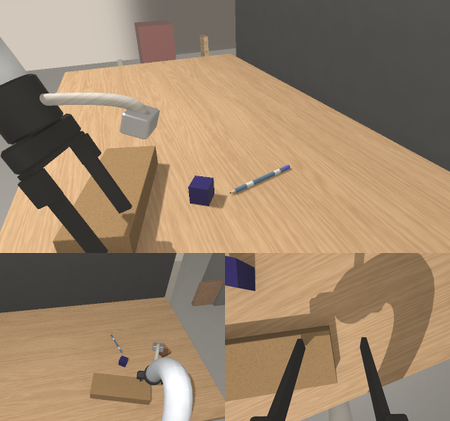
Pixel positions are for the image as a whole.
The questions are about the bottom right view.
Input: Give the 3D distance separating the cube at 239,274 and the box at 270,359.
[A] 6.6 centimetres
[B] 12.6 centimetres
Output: B
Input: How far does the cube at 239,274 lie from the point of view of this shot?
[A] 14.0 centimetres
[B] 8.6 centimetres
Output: A
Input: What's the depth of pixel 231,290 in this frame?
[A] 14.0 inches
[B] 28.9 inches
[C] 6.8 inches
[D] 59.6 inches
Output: C
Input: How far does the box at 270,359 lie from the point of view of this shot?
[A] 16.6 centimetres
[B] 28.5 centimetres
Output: A
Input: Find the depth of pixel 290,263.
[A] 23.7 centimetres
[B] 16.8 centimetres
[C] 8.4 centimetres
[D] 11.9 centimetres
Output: B
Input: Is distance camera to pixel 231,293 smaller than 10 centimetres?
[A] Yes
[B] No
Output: B
